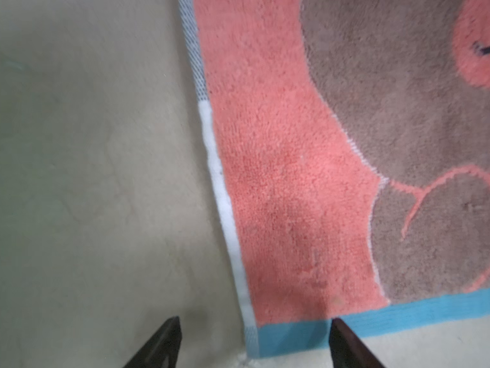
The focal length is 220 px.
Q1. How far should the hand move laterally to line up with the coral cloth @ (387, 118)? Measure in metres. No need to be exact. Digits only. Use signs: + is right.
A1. 0.06

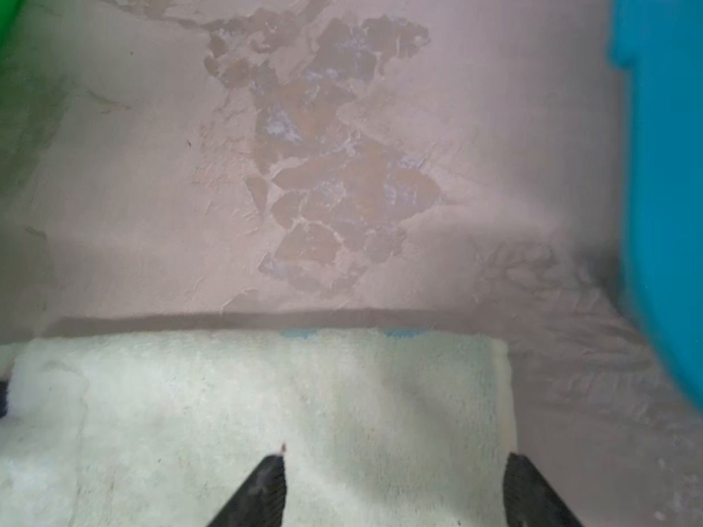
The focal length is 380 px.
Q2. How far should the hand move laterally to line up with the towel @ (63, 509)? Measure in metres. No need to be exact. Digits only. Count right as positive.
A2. -0.14

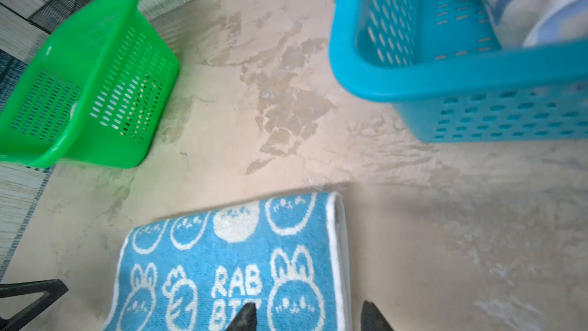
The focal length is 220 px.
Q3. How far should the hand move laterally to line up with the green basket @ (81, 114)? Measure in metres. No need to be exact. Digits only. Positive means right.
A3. -0.25

